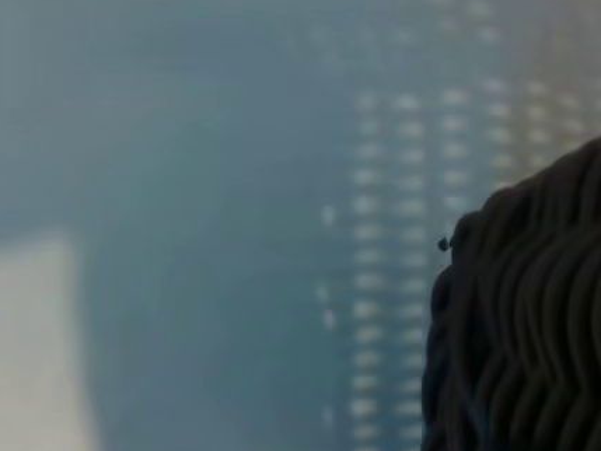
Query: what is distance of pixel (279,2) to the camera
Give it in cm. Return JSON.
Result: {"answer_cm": 13.5}
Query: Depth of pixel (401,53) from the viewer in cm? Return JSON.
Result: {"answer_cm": 14.5}
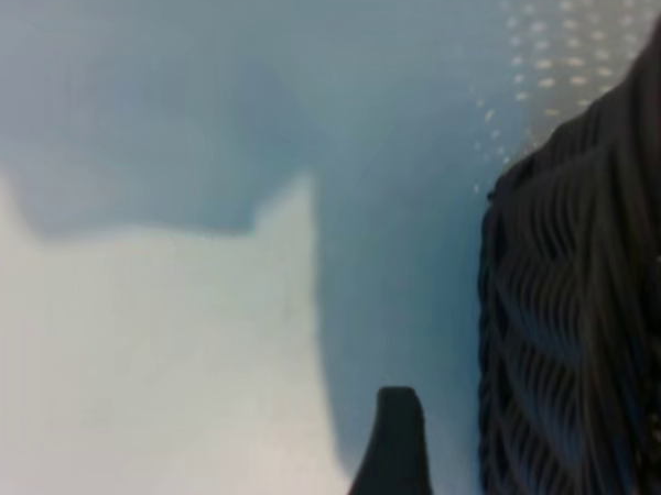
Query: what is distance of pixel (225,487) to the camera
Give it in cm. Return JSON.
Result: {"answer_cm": 15.6}
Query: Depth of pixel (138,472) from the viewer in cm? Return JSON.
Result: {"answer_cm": 14.9}
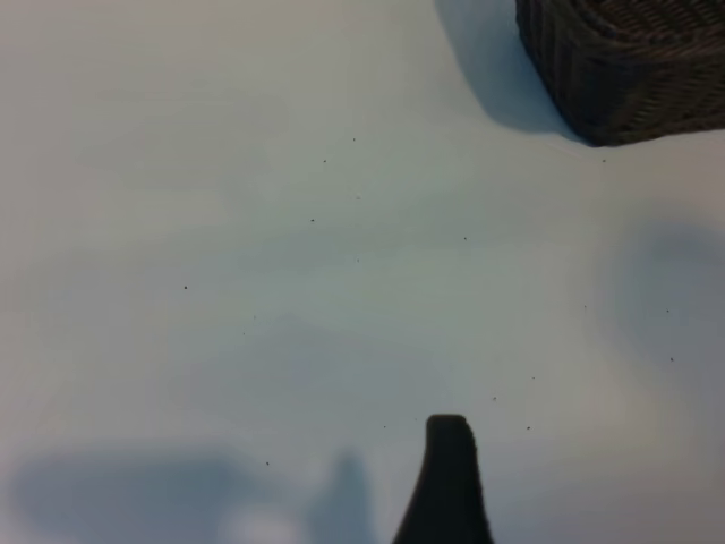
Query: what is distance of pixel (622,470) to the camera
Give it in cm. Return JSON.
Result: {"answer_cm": 25.0}
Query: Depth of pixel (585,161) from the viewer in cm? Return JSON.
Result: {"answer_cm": 33.6}
